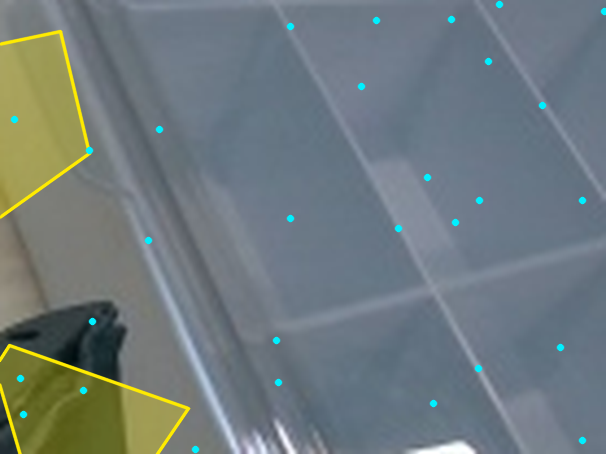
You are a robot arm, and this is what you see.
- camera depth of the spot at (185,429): 6 inches
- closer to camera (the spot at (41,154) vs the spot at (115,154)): the spot at (115,154)
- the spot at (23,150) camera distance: 8 inches
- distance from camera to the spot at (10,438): 3 inches
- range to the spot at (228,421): 5 inches
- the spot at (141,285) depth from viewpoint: 6 inches
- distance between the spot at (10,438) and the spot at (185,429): 3 inches
